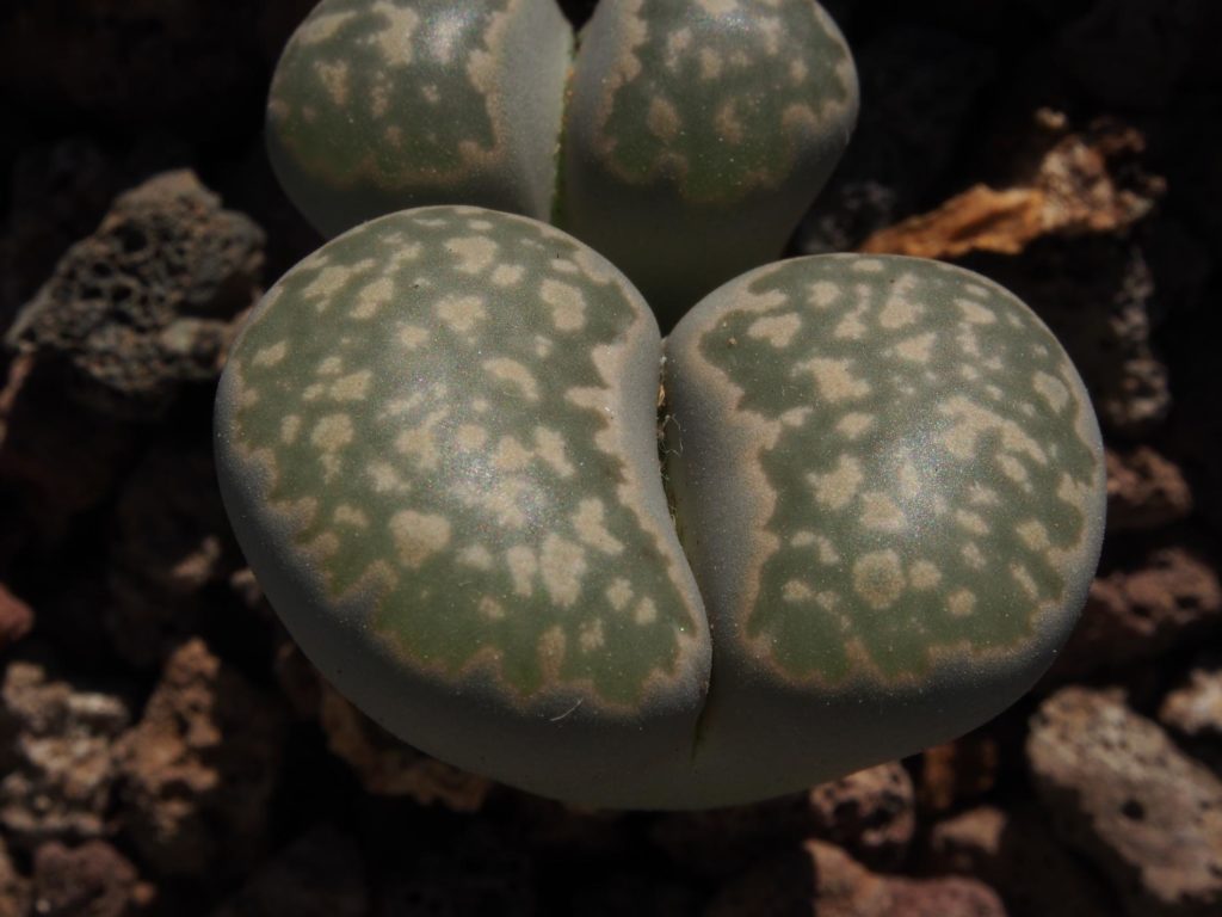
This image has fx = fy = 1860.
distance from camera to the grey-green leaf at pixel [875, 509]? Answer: 5.4cm
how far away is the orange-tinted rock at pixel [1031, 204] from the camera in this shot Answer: 7.2cm
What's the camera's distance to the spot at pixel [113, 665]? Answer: 8.2cm
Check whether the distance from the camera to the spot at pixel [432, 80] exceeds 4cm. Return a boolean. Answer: true
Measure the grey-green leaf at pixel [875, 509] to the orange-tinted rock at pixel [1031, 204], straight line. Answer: 2.3cm
